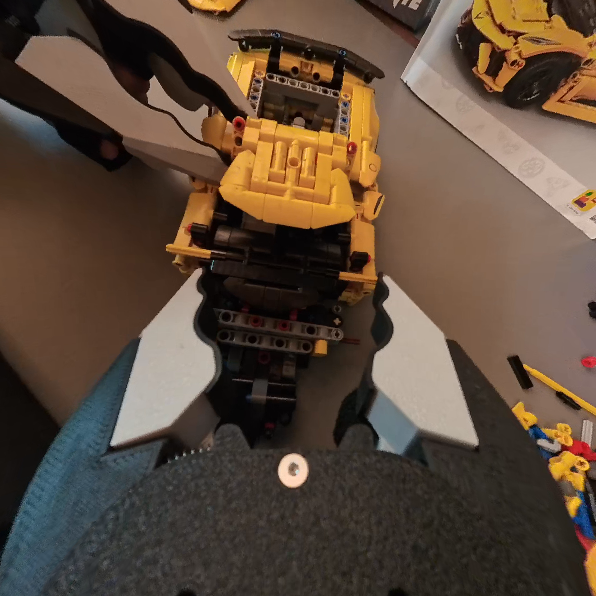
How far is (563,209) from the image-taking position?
0.852 feet

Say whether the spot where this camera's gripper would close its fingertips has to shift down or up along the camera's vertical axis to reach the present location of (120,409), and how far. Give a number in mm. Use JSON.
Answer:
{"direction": "down", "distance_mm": 44}

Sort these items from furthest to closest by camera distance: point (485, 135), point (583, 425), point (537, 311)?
1. point (485, 135)
2. point (537, 311)
3. point (583, 425)

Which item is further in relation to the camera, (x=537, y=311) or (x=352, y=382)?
(x=537, y=311)

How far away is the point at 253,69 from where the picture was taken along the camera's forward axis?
0.173 meters

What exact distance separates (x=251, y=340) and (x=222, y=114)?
0.438 ft

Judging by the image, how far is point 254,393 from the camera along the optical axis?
13.0cm

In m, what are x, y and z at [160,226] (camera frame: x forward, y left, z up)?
(0.181, 0.100, 0.052)

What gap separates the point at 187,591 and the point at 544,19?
38.5 cm

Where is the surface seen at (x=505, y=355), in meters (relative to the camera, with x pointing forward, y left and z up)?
(0.196, -0.163, -0.045)

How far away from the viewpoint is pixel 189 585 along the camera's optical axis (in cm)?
3.7

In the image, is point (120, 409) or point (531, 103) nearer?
point (120, 409)

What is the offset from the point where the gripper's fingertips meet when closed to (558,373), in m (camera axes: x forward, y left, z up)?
(0.046, -0.207, -0.075)

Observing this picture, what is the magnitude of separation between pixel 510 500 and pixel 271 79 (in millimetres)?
243

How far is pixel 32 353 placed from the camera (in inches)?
5.62

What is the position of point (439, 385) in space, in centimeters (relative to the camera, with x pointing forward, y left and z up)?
(7.1, -4.0, -2.5)

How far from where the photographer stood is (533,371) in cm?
19.1

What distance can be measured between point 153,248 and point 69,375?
9.0cm

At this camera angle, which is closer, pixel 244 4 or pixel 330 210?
pixel 330 210

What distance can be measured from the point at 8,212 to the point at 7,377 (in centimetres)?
11.1

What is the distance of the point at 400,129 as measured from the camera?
262 mm

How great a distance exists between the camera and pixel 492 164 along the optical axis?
0.270m

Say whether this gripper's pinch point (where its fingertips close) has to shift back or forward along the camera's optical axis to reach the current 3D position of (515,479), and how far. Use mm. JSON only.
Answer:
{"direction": "back", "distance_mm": 101}

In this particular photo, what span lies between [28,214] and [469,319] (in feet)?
1.079

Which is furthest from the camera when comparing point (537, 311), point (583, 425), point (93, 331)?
point (537, 311)

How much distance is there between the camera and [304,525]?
0.043 m

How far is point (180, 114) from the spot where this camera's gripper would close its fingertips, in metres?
0.187
